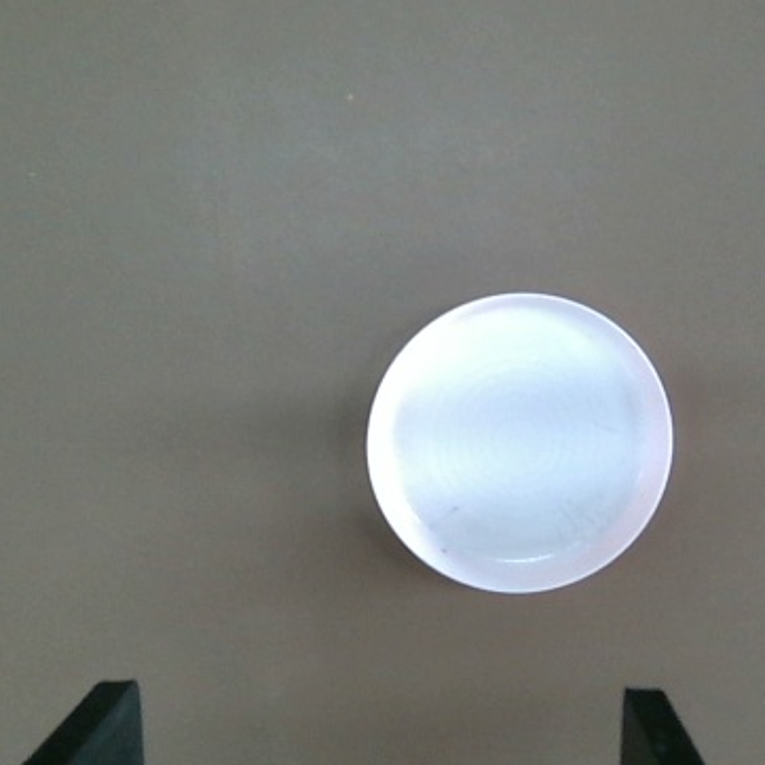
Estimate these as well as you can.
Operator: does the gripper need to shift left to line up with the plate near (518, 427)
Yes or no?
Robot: no
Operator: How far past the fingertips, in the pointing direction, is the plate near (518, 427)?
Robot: about 347 millimeters
